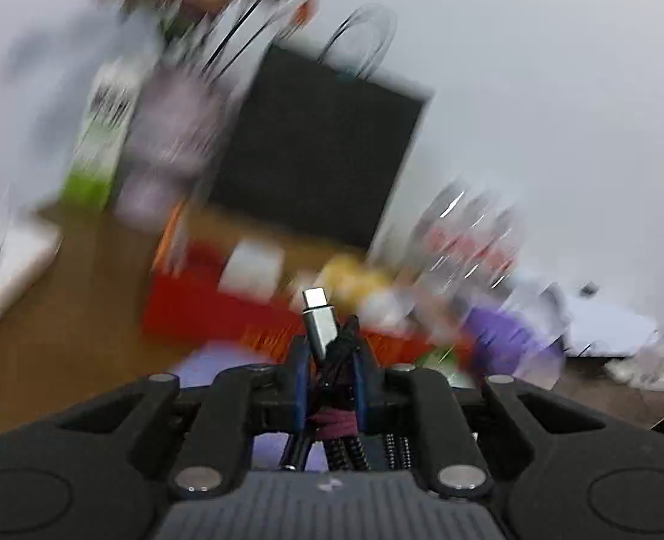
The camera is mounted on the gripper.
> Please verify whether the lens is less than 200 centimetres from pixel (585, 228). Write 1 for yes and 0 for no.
1
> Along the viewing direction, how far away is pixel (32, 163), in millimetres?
652 millimetres
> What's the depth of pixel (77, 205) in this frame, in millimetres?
572 millimetres
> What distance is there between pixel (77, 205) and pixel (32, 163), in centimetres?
20.0 centimetres
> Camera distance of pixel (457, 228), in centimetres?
76.5 centimetres
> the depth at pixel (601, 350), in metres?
0.772 metres
